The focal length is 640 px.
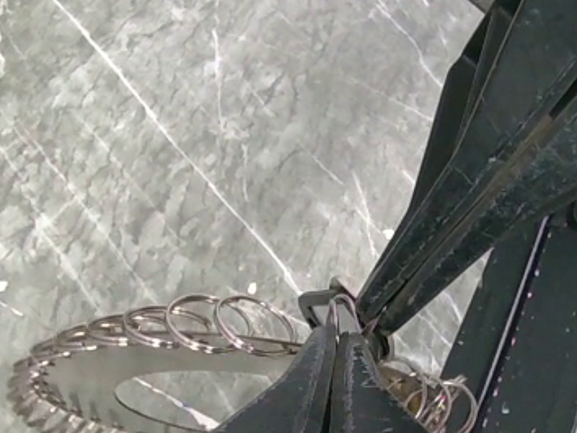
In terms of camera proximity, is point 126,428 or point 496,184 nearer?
point 496,184

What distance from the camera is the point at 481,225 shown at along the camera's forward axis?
0.408ft

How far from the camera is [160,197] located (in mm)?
428

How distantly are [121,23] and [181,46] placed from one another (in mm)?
45

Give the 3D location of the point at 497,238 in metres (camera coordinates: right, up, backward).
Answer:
(0.042, -0.004, -0.125)

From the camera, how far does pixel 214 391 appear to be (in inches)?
14.65

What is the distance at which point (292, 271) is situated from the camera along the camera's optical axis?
42.0cm

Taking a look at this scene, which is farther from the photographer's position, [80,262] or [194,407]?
[80,262]

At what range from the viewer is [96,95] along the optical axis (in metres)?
0.458

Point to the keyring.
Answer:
[155, 341]

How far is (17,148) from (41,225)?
0.186 feet

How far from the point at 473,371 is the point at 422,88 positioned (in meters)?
0.238

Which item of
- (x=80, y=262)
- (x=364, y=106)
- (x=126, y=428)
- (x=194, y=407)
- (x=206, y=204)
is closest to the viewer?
(x=126, y=428)

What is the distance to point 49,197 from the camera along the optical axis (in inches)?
16.30

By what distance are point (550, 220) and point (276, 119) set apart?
22.5cm

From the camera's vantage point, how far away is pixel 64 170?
16.73 inches

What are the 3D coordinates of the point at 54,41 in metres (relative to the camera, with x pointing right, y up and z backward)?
(-0.160, 0.120, -0.473)

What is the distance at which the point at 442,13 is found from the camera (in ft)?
1.882
